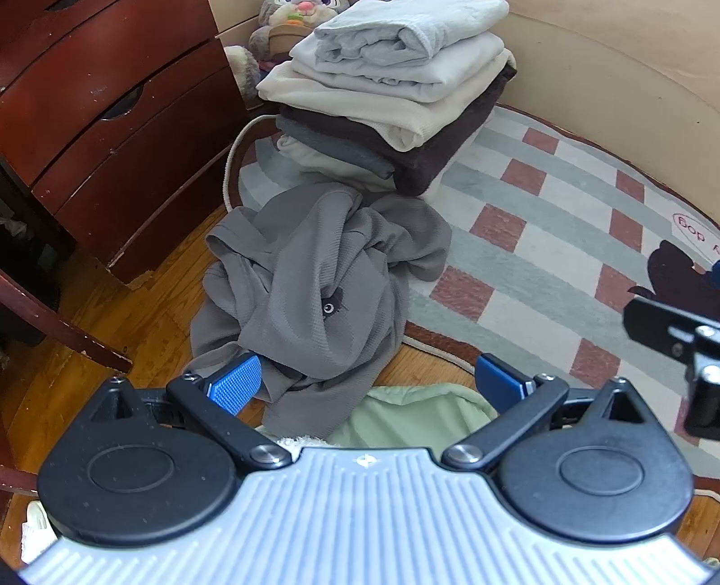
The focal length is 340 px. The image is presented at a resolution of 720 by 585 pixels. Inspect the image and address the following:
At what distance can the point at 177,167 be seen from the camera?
42.3 centimetres

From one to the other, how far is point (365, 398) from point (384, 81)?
1.173ft

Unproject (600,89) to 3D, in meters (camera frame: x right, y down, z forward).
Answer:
(0.448, -0.388, 0.444)

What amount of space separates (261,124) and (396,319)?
1.289 ft

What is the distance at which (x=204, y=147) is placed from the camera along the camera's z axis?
0.449m

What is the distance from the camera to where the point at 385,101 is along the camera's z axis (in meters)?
0.337

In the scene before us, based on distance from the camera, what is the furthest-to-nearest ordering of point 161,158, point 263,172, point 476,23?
point 263,172 → point 161,158 → point 476,23

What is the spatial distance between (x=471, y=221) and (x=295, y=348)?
11.86 inches

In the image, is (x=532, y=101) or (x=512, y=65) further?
(x=532, y=101)

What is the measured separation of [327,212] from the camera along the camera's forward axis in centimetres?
36.1

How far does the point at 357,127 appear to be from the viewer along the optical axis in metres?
0.369

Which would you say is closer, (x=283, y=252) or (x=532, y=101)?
(x=283, y=252)

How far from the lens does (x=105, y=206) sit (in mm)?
349

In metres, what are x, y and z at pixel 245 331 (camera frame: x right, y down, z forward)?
(-0.120, 0.039, 0.317)

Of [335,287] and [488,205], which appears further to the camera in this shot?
[488,205]

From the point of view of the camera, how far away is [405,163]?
37.2cm

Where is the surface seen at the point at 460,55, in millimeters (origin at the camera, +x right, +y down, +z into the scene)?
(108, -274, 310)

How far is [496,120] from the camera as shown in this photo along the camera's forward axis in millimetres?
573

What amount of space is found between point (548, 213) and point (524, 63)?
34.7 centimetres

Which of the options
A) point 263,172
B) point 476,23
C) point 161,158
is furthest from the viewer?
point 263,172

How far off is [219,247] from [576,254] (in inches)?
19.65

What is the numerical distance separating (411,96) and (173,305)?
42.4 centimetres

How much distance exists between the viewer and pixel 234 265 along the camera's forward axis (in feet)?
1.271
